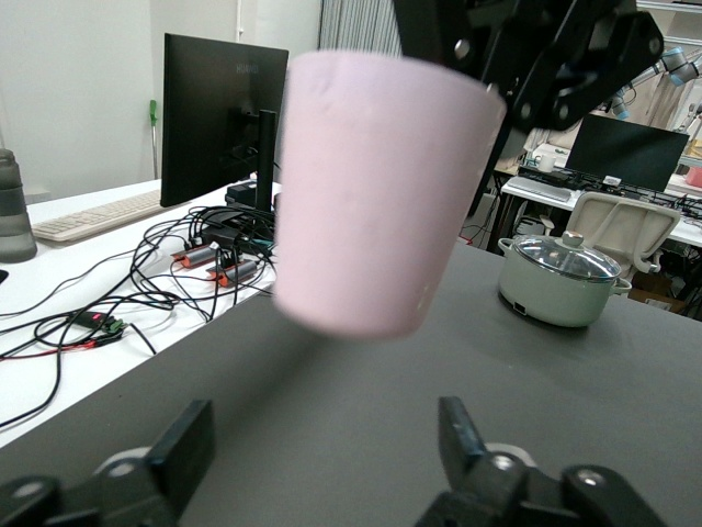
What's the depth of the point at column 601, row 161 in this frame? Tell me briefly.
Along the camera's viewing axis, the point at column 601, row 161 is 92.4 in out.
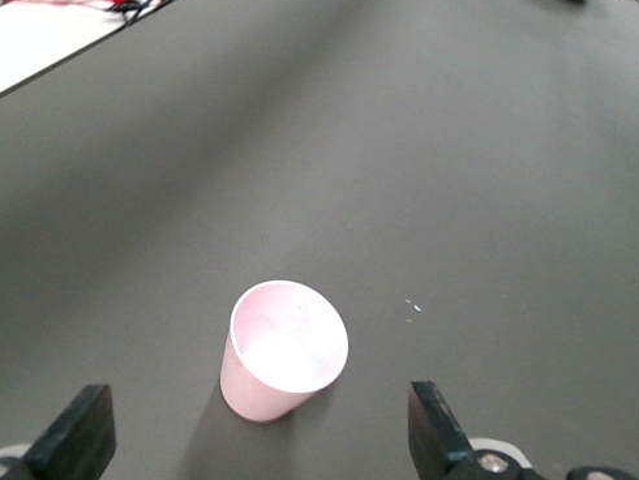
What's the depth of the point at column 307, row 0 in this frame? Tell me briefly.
Along the camera's viewing axis, the point at column 307, row 0 is 31.5 in out.
